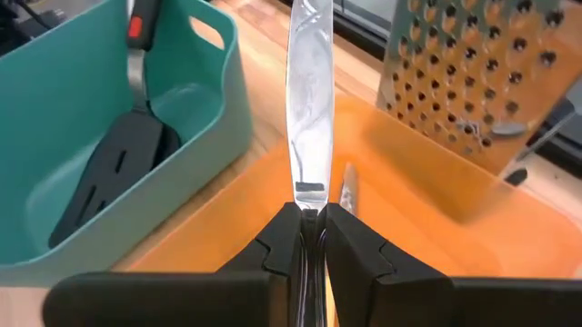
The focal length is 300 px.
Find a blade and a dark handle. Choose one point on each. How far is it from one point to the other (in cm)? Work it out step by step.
Blade: at (310, 54), depth ≈ 11.6 cm
Dark handle: at (144, 41), depth ≈ 27.8 cm
Gap in the image plane ≈ 16.4 cm
Depth gap = 27.8 - 11.6 = 16.2 cm
Straight-line distance = sqrt(gap in the image plane^2 + depth gap^2) = sqrt(16.4^2 + 16.2^2) = 23.1 cm
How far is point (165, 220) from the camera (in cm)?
28.5
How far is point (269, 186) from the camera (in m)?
0.286
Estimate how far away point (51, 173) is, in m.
0.321
